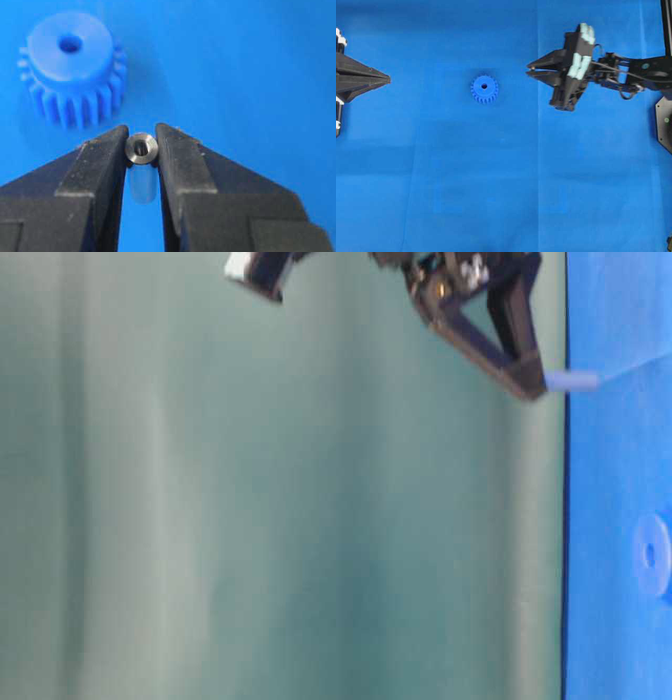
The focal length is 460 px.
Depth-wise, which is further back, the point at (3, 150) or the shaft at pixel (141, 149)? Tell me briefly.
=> Farther: the point at (3, 150)
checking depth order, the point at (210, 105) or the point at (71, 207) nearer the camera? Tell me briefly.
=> That's the point at (71, 207).
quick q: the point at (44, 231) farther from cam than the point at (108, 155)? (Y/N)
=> N.
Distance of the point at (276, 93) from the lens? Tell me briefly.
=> 322 mm from the camera.
